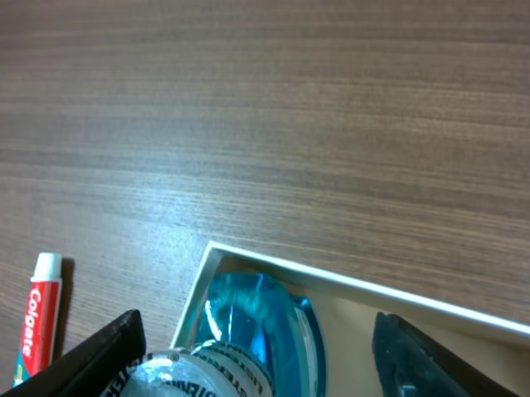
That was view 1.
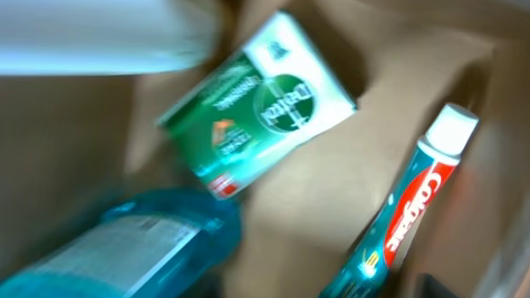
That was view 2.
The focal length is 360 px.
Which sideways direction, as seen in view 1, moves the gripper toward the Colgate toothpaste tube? Left
